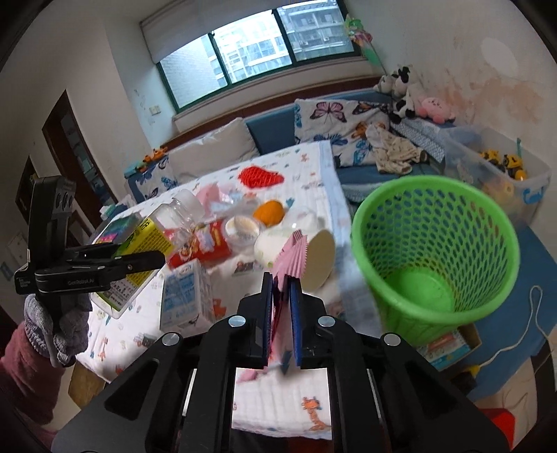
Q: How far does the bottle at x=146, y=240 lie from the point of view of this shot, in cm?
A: 18.0cm
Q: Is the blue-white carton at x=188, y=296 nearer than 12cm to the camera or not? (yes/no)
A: no
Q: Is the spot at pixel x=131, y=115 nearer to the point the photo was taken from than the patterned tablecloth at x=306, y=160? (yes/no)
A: no
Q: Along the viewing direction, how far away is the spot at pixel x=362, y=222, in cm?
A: 28.9cm
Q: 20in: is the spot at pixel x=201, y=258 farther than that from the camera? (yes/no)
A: no
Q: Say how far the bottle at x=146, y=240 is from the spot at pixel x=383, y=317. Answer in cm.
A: 25.0cm
